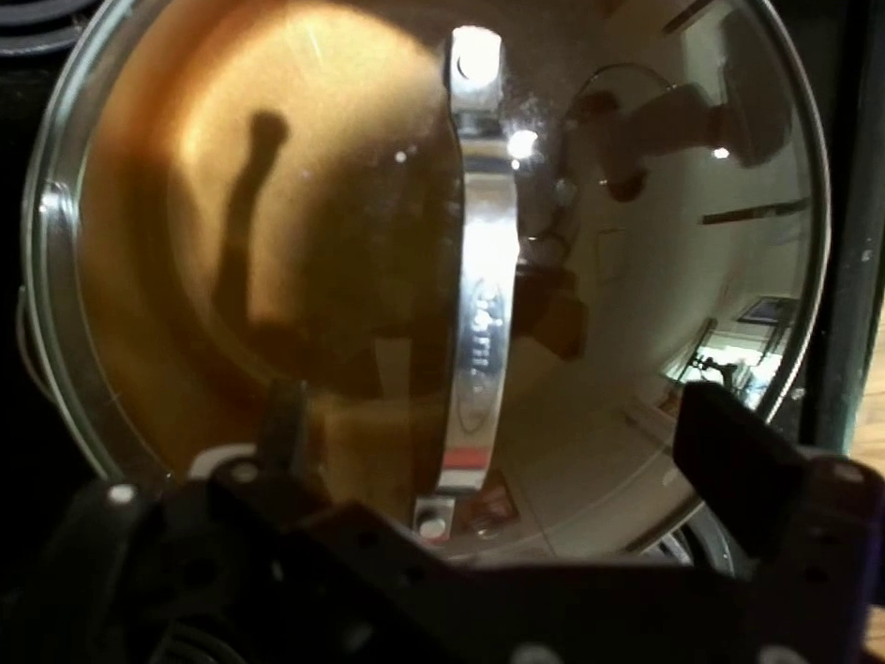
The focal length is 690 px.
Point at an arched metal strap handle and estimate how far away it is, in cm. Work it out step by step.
Position in the image: (473, 55)
Edges: (459, 495), (491, 31)
Apparent span = sqrt((491 - 459)**2 + (495 - 31)**2) = 465 px
Real span ~ 10.8 cm
Distance from the camera = focal length * real span / apparent span = 690 * 10.8 / 465 = 16.0 cm
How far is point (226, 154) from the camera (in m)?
0.293
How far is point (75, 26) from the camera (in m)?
0.274
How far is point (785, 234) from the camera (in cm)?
20.3
